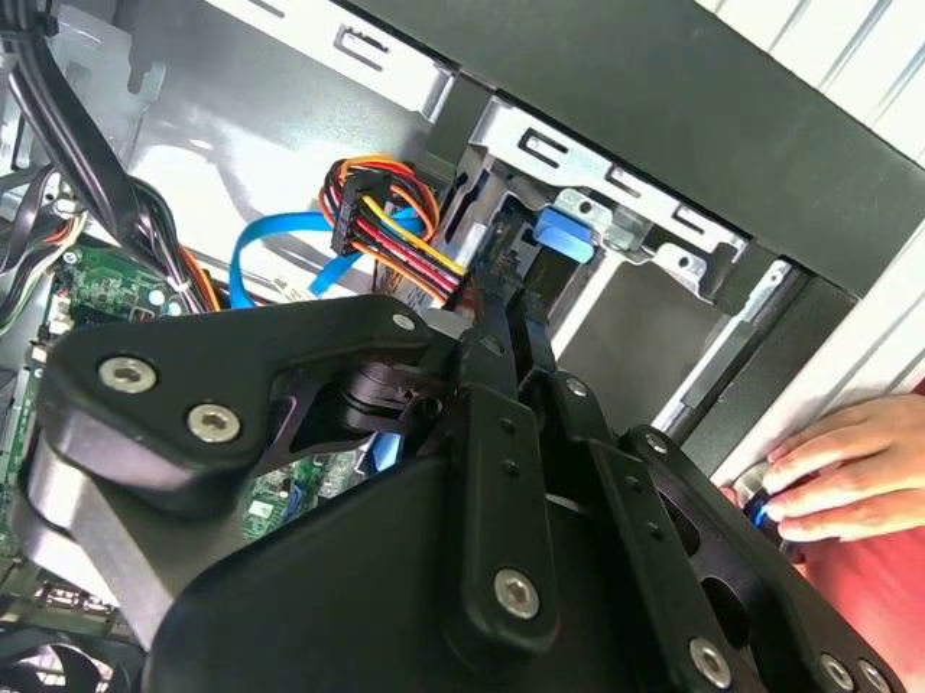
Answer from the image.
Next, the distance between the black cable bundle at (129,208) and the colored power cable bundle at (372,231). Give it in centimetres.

9.0

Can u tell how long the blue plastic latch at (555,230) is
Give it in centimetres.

1.7

